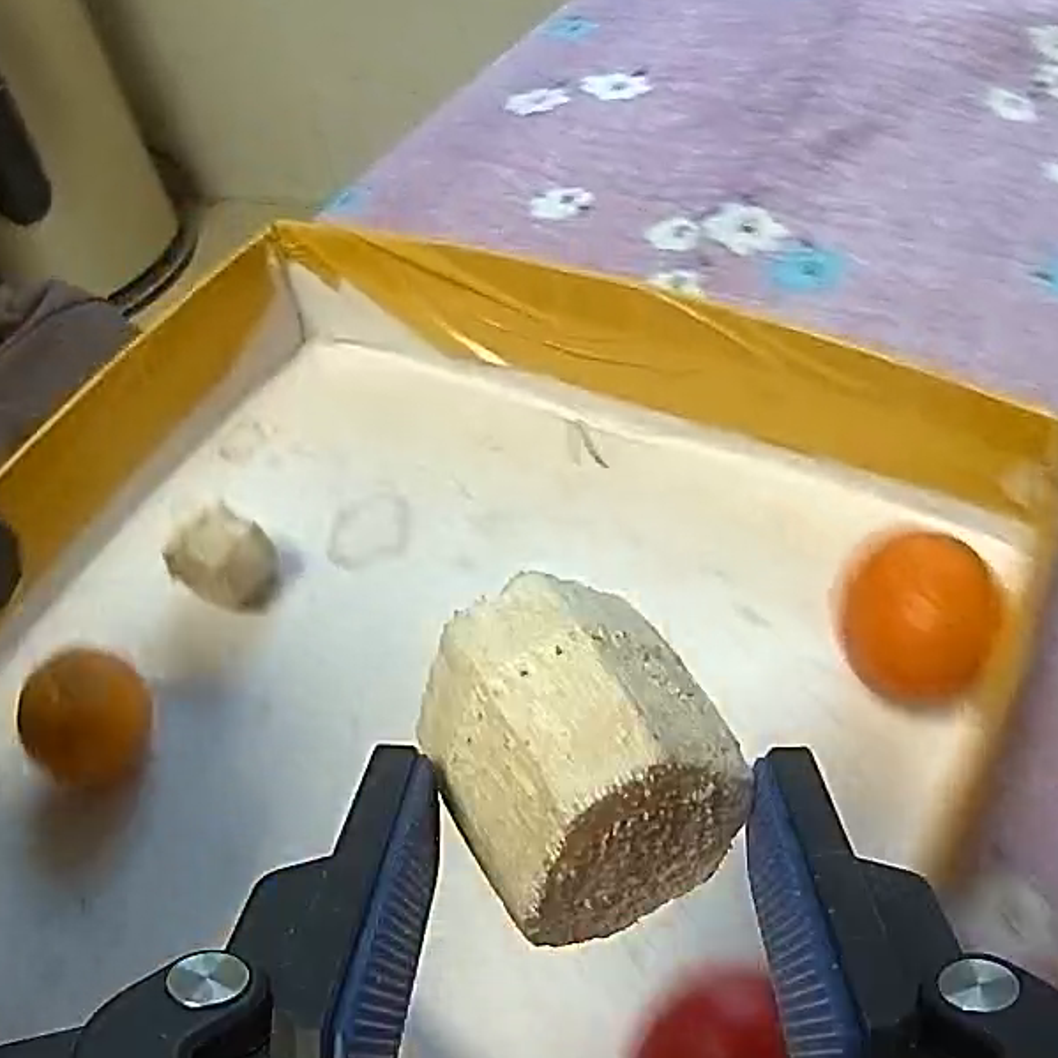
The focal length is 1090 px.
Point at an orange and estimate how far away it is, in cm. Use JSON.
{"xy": [917, 617], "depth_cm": 19.8}
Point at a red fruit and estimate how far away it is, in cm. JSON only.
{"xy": [710, 1050], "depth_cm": 15.1}
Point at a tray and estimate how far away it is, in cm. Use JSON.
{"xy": [643, 334], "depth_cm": 26.1}
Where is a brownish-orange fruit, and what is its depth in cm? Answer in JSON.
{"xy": [83, 717], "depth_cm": 21.4}
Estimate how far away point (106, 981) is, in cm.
19.6
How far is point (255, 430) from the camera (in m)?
0.302
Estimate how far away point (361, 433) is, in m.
0.294
